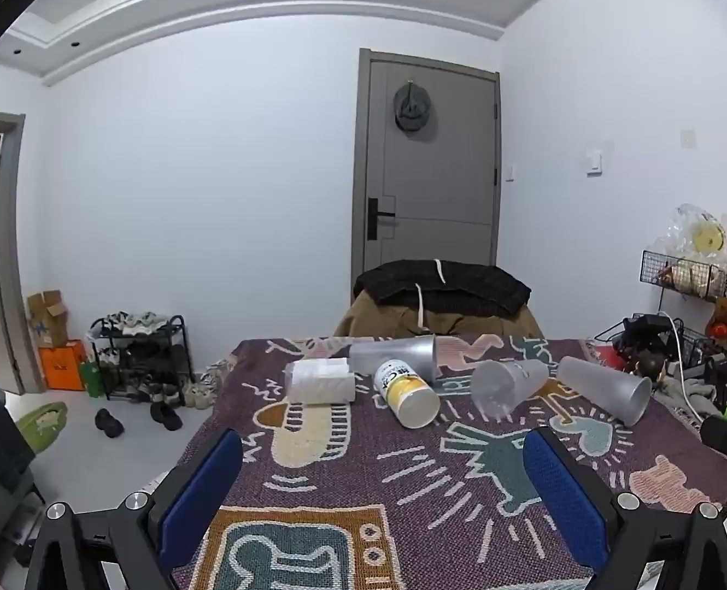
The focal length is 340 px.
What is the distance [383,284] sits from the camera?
0.914m

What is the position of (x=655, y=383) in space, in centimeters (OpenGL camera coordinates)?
(58.1, -15.9, -46.6)

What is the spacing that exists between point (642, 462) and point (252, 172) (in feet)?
6.409

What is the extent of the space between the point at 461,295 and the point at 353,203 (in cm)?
109.3

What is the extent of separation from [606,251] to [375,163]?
126.0cm

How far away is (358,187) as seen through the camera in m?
1.803

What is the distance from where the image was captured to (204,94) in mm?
1556

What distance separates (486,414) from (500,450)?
87 mm

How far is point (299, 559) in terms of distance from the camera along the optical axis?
8.84 inches

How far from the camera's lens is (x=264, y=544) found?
0.775 ft

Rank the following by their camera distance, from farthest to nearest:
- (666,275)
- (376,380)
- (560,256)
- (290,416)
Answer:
(560,256)
(666,275)
(376,380)
(290,416)

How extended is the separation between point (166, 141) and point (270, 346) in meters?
1.695

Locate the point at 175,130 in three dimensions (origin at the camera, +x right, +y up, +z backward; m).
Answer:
(-1.102, 0.987, -1.581)

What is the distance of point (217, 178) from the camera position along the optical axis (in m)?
1.692

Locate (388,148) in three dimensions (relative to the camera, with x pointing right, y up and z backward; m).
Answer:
(0.134, 0.831, -1.773)

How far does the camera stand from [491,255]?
1.984 m

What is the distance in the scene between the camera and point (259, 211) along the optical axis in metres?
1.768

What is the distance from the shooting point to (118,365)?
1591 mm

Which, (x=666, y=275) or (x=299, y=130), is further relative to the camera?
(x=299, y=130)

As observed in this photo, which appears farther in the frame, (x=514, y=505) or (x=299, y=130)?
(x=299, y=130)

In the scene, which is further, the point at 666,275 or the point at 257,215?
the point at 257,215

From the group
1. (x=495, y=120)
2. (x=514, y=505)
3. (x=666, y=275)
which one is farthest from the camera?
(x=495, y=120)

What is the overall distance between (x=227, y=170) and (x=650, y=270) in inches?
77.13
